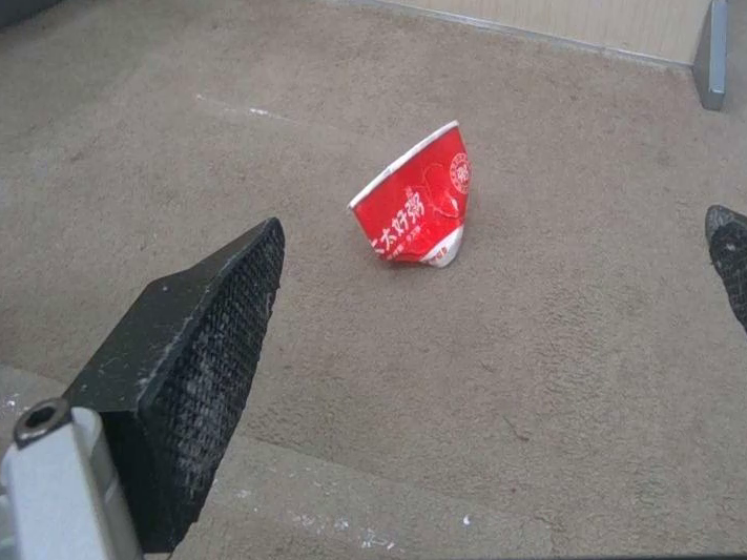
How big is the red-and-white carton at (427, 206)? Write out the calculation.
Real size ~ 13.5 cm
Edge pixels: (373, 249), (471, 174)
Apparent size = sqrt((471 - 373)**2 + (249 - 174)**2) = 123 px
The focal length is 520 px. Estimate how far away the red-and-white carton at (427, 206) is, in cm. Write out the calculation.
Depth = focal length * real size / apparent size = 520 * 13.5 / 123 = 57.1 cm
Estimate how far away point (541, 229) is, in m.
0.636
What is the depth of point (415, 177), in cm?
57.3
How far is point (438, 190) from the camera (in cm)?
58.7
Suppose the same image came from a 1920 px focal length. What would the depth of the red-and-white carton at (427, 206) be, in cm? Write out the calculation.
Depth = focal length * real size / apparent size = 1920 * 13.5 / 123 = 210.7 cm
